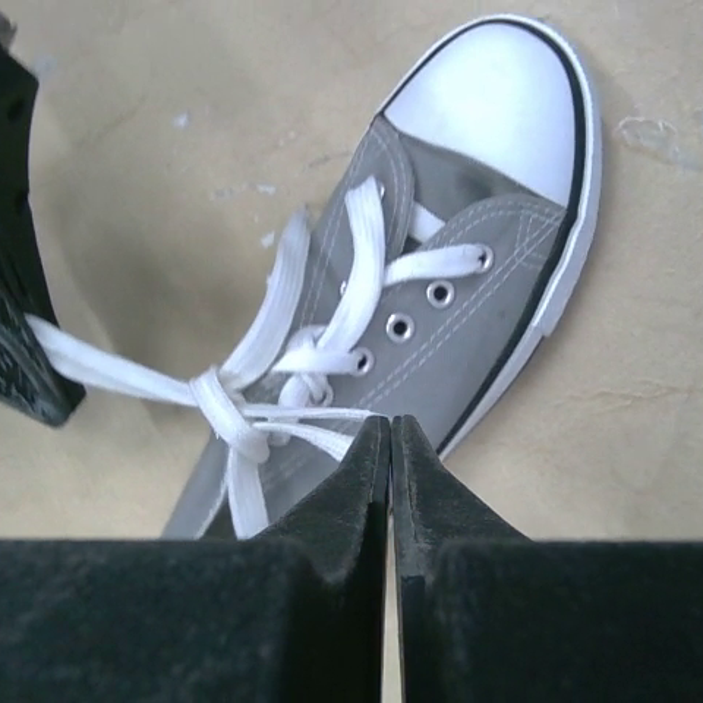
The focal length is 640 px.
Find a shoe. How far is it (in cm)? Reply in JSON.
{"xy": [418, 296], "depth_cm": 19.6}
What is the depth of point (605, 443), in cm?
22.4
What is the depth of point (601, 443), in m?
0.225
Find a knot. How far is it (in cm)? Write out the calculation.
Position in the image: (240, 435)
Edges: (198, 376), (262, 462)
Span in pixels = √((262 - 198)² + (462 - 376)²) = 107 px
True span ≈ 3.0 cm
Distance = focal length × true span / span in pixels = 640 × 3.0 / 107 = 17.9 cm
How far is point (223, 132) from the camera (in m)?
0.272
